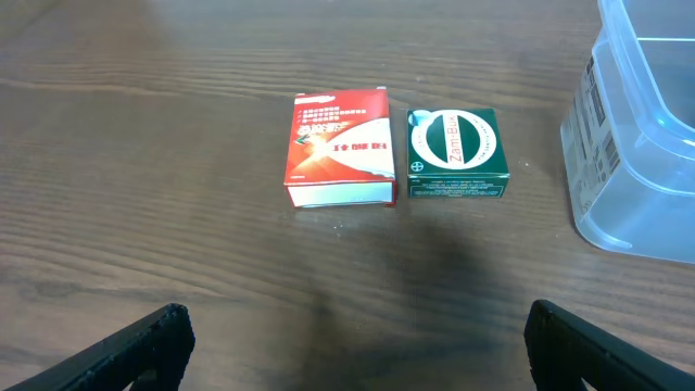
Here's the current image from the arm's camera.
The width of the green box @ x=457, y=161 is 6 cm.
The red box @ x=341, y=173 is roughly 7 cm across.
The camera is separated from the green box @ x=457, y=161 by 23 cm.
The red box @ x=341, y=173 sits 23 cm from the camera.
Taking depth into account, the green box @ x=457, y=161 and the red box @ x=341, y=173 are 7 cm apart.
